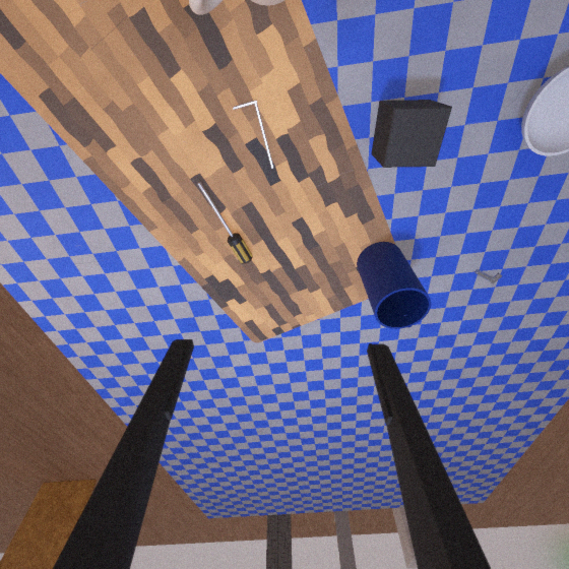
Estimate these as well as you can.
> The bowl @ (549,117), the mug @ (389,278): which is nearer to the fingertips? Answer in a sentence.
If you compare the bowl and the mug @ (389,278), the one nearest the gripper jaws is the mug.
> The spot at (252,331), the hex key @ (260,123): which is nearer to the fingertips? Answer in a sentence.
If you compare the spot at (252,331) and the hex key @ (260,123), the one nearest the gripper jaws is the hex key @ (260,123).
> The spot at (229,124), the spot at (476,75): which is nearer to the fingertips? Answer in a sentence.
If you compare the spot at (229,124) and the spot at (476,75), the one nearest the gripper jaws is the spot at (229,124).
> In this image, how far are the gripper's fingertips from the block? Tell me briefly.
Straight-line range from the fingertips to the block: 27.3cm.
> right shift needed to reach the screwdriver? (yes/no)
no
